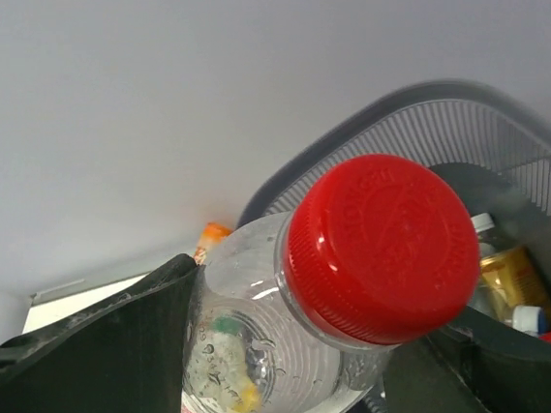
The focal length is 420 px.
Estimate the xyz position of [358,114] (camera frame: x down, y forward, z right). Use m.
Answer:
(-0.075, 0.338, 0.068)

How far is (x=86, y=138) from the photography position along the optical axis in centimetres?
56.1

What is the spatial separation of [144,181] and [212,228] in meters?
0.141

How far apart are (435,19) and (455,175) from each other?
15.8cm

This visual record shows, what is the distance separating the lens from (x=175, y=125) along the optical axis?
1.769ft

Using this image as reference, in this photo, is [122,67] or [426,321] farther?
[122,67]

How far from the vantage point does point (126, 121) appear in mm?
534

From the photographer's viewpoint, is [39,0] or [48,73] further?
[48,73]

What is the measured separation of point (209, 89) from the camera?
1.608 ft

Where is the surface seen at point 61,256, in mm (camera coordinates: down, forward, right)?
(100, 845, -425)

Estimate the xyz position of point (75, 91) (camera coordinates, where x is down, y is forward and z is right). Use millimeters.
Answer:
(-134, 495, -233)

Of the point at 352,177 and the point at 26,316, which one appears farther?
the point at 26,316

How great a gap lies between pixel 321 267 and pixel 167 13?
410 mm

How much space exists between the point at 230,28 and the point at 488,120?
263 mm

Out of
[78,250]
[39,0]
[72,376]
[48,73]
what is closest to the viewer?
[72,376]

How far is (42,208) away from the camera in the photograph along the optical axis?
70.1cm

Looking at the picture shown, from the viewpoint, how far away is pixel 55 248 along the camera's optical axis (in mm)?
818

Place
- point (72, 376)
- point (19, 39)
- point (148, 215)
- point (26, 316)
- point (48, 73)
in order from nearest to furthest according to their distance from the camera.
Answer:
point (72, 376), point (19, 39), point (48, 73), point (148, 215), point (26, 316)

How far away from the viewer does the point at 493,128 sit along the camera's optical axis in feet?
1.010

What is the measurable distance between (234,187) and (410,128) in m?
0.351

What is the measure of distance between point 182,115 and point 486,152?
1.150 feet

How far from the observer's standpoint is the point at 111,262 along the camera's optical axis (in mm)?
866

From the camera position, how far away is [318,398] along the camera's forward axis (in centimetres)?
10.1
